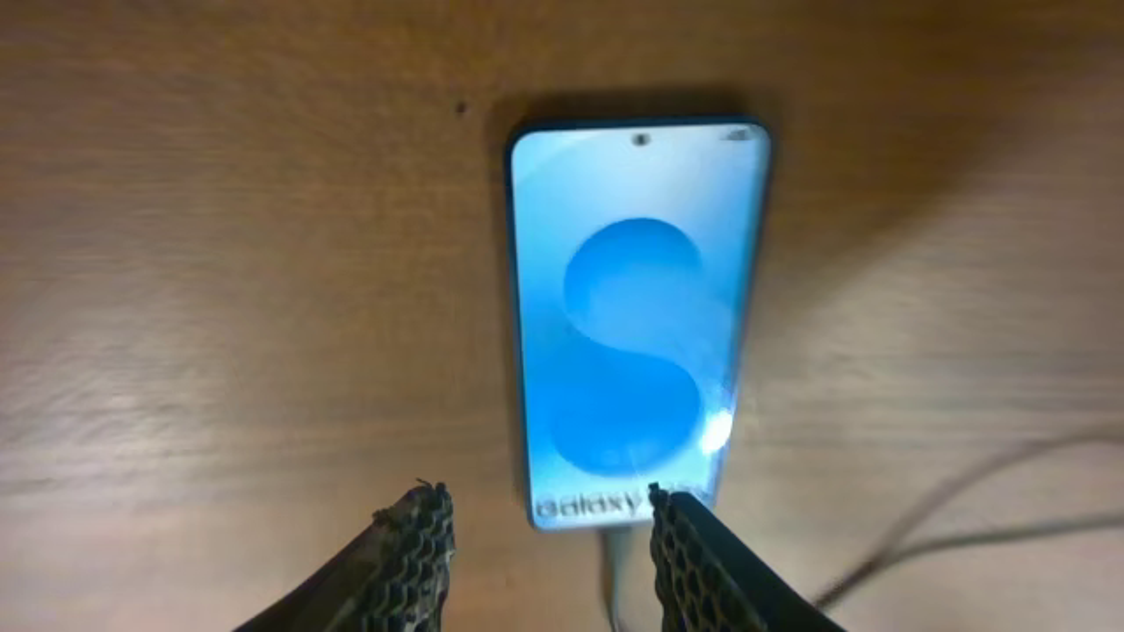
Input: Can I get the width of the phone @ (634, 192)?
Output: About 7.5 cm, judging by the image.
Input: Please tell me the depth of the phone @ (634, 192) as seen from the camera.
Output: I'd estimate 16.0 cm.
